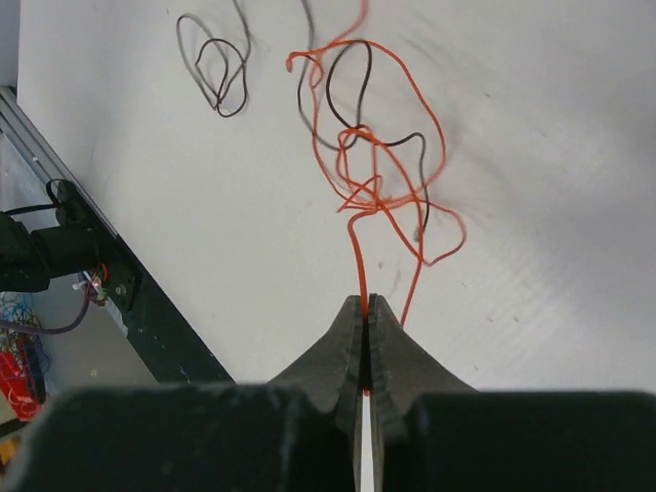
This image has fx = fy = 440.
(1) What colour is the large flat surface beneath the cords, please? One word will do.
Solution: White
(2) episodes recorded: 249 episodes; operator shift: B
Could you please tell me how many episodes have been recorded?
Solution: 249 episodes
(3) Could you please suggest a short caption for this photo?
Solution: Gripper holding a tangled cord
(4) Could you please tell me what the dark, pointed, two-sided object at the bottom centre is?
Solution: It is the robot's or hand-held tool's gripper, with its two jaws.
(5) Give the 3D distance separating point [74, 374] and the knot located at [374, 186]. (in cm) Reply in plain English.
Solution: Somewhere around 71.1 centimeters.
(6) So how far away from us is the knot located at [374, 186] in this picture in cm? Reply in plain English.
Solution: I'd estimate 30.8 centimeters.
